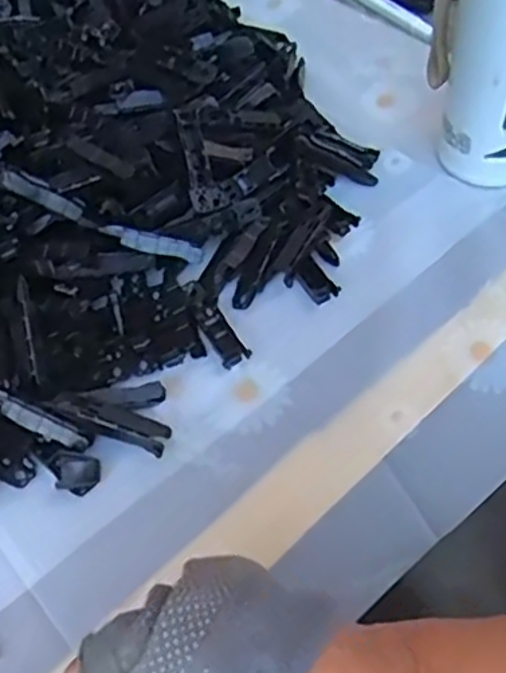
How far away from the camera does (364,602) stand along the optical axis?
1.324ft

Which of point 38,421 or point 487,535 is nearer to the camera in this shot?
point 38,421

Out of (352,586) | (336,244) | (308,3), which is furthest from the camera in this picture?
(308,3)

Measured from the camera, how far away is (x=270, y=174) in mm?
534

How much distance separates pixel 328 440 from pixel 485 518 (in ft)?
1.846

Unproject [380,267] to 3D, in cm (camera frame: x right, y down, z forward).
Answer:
(8.2, -4.5, 49.8)

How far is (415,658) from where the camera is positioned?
0.297m

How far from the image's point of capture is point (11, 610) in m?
0.389

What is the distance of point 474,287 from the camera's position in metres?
0.477

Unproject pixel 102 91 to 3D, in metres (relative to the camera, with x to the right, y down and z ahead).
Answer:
(-0.095, -0.156, 0.500)

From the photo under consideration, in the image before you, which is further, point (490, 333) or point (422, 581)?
point (422, 581)

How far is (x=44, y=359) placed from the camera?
448 millimetres

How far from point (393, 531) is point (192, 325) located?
0.166 metres

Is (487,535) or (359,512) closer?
(359,512)

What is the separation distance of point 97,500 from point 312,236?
0.680 feet

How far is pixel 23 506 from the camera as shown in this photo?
42.2 cm

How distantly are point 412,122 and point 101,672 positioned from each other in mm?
440

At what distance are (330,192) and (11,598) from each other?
0.321 m

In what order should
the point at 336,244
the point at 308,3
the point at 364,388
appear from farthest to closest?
the point at 308,3 > the point at 336,244 > the point at 364,388

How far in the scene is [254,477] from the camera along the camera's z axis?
16.48 inches

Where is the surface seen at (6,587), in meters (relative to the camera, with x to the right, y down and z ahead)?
(-0.122, 0.125, 0.396)

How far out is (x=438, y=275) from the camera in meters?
0.487
